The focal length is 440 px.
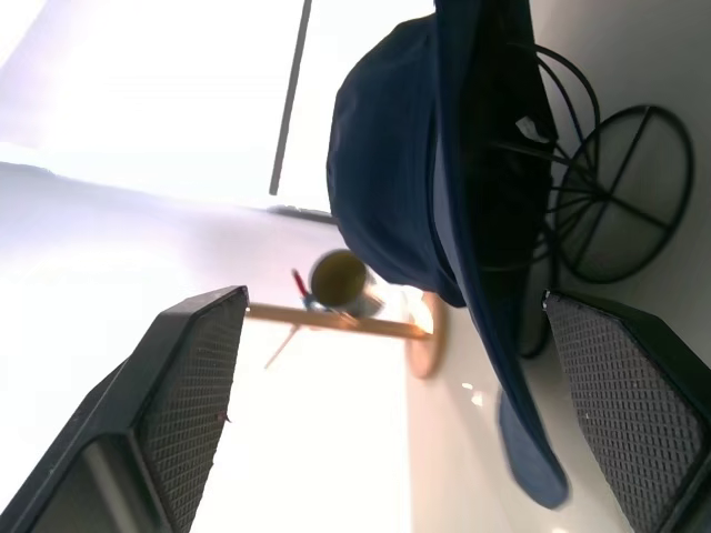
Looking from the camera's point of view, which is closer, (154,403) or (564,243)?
(154,403)

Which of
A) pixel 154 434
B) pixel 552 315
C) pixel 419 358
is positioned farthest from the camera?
pixel 419 358

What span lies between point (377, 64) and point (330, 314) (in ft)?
1.350

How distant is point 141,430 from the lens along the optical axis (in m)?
0.058

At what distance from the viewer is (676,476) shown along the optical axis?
0.062m

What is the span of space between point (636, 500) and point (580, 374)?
2.4 cm

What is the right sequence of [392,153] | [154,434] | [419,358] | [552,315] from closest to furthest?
[154,434]
[552,315]
[392,153]
[419,358]

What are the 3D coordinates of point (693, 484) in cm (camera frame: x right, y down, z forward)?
(4.8, 3.1, 6.2)

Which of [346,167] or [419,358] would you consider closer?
[346,167]

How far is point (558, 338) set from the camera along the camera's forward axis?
0.097 metres

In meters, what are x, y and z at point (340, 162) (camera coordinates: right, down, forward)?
(-0.010, -0.067, 0.277)

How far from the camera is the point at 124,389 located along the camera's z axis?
6.2 cm

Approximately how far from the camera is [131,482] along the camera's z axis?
0.059 meters

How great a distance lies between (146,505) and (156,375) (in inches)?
0.72

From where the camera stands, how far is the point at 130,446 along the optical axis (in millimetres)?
57

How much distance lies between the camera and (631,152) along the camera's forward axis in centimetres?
29.8

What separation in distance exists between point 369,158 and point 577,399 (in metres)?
0.202

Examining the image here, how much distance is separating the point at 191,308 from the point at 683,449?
81 mm

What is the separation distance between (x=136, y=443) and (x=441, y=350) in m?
0.561

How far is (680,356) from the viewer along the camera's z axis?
6.8 cm

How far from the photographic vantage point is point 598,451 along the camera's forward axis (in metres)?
0.082

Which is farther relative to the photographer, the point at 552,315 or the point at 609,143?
the point at 609,143

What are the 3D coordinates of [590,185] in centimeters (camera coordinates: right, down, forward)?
(17.2, -6.1, 32.2)
